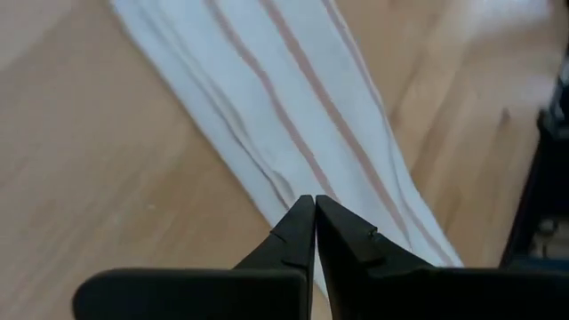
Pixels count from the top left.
What is the distance between the camera and the point at (451, 63)?
(A) 27.5 cm
(B) 40.3 cm
(A)
closer to camera: the point at (176, 195) or the point at (376, 236)?
(A) the point at (176, 195)
(B) the point at (376, 236)
(B)
So how far is the point at (418, 100) from the point at (487, 227)?
(A) 16.8 cm
(B) 35.3 cm
(A)
I'd like to know which is nearer the camera: the point at (418, 100) or the point at (487, 227).
(A) the point at (487, 227)
(B) the point at (418, 100)
(B)
